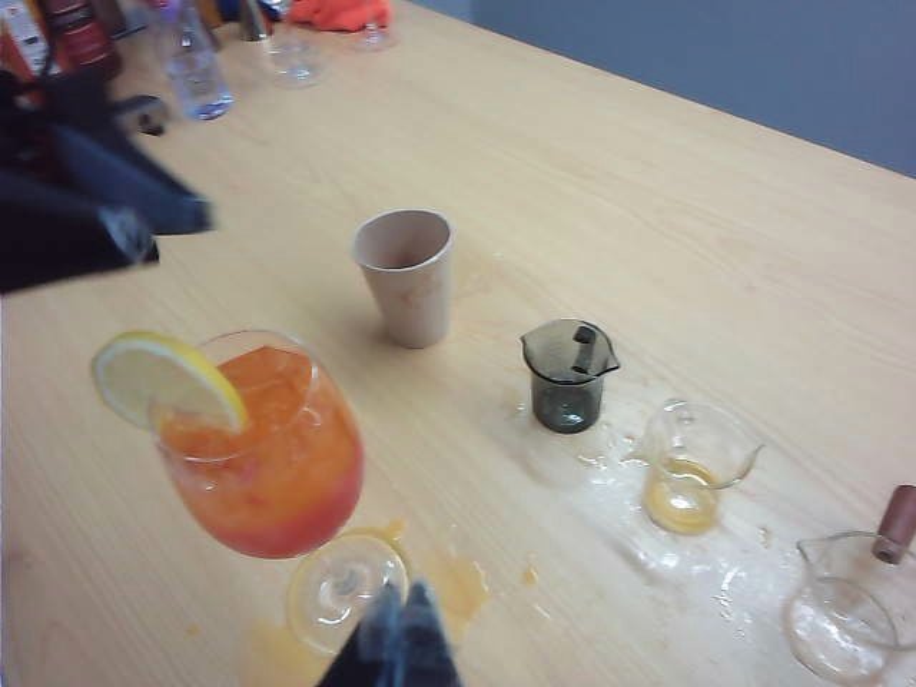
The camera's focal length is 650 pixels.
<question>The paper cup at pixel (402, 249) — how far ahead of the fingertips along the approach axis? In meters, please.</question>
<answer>approximately 0.413m</answer>
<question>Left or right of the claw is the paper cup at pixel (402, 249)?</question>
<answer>left</answer>
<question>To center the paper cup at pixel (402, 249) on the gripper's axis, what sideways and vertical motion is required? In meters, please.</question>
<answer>left 0.050m / down 0.125m</answer>
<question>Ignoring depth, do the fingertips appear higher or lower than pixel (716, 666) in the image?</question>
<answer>higher</answer>
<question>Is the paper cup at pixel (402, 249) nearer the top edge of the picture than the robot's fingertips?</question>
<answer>yes</answer>
